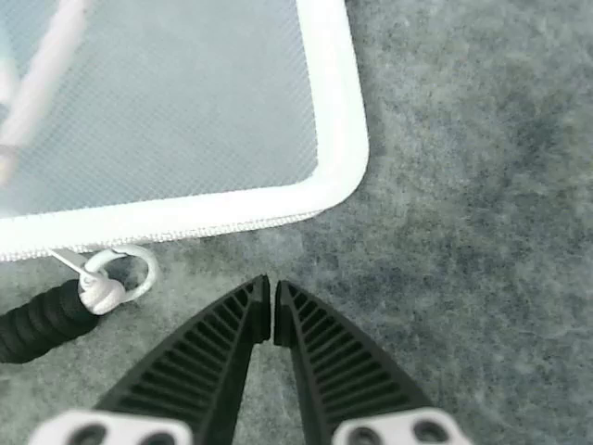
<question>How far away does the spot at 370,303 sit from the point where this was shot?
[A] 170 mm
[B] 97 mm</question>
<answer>A</answer>
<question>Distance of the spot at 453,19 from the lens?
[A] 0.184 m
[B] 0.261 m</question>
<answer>A</answer>
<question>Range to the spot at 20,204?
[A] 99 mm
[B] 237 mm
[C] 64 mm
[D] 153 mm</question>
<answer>D</answer>
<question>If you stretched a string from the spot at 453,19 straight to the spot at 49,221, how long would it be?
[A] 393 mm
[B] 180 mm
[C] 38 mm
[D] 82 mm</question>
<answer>B</answer>
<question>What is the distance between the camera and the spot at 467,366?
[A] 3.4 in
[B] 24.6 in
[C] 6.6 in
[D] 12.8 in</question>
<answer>C</answer>
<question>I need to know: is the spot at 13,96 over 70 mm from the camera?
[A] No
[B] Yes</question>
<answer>B</answer>
